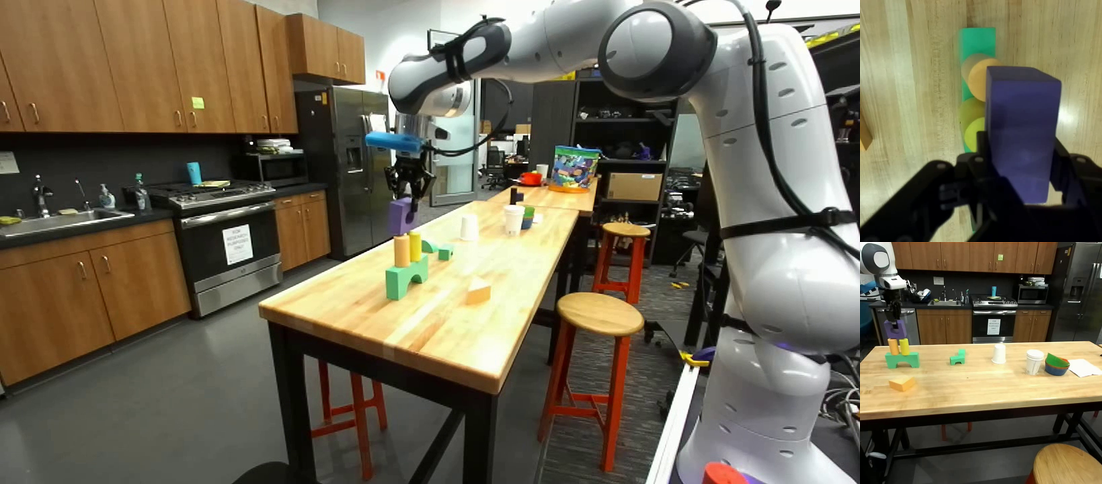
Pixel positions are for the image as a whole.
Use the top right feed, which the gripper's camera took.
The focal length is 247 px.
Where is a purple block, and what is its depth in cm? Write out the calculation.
Location: (1025, 111)
Edges: (988, 134), (1054, 136)
Size in the image = √((1054 − 988)² + (136 − 134)²) = 66 px
Real size ≈ 3.9 cm
Depth = focal length × real size / size in the image = 247 × 3.9 / 66 = 14.6 cm
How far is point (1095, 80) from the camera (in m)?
0.391
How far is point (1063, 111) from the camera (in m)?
0.403
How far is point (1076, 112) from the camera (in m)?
0.406
